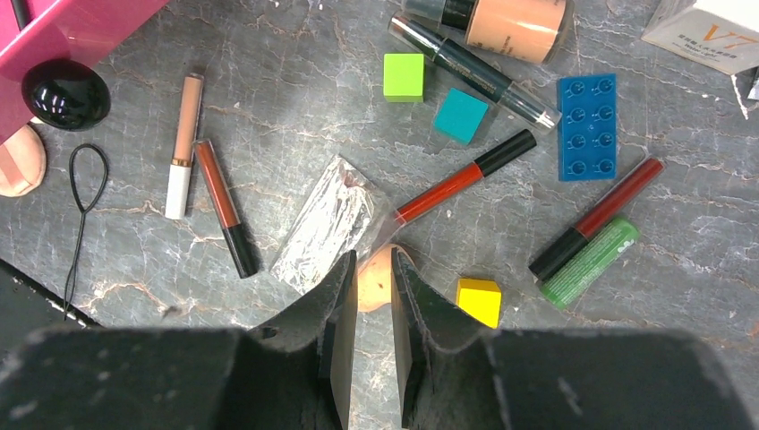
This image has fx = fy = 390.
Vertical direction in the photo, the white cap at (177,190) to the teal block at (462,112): up.
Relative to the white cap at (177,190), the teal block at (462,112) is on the right in the image.
